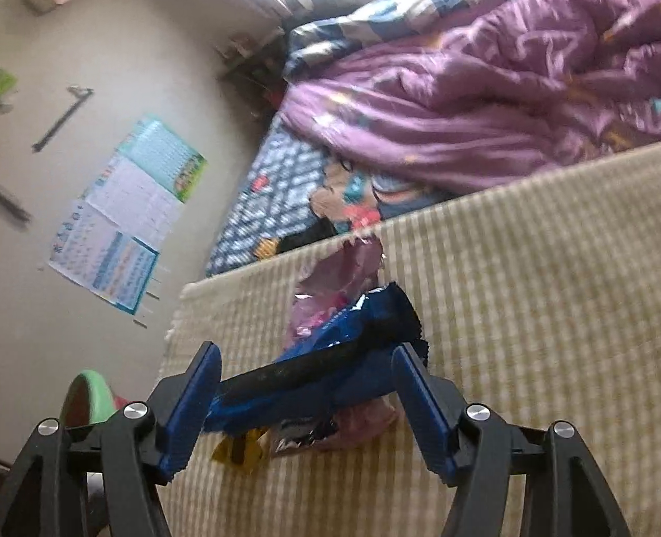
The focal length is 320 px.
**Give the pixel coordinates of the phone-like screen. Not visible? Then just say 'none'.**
none

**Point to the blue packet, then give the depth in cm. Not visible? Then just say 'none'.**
(330, 360), 15 centimetres

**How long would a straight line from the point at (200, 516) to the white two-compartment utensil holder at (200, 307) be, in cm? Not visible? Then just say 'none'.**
none

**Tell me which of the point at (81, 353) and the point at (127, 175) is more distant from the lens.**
The point at (127, 175)

